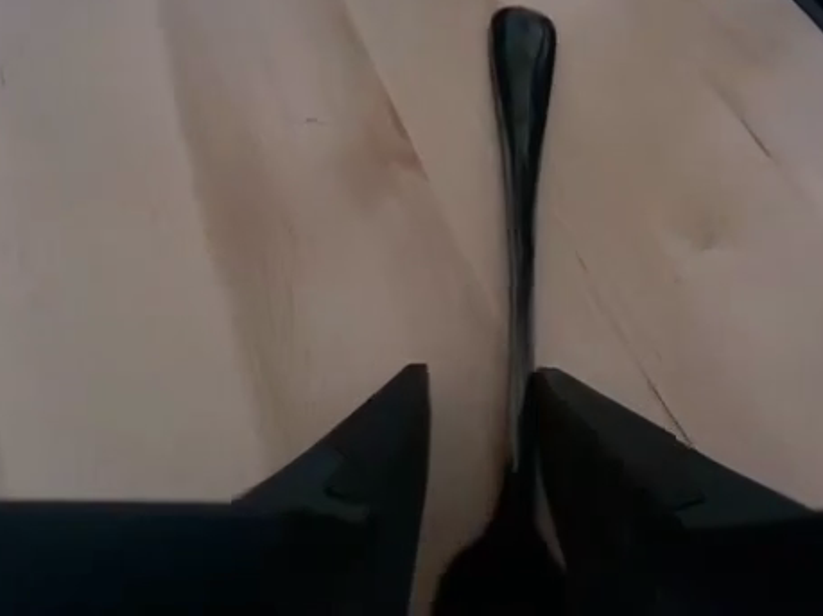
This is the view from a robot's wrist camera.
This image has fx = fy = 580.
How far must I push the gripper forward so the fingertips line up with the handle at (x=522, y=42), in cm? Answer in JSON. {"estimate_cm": 4.8}
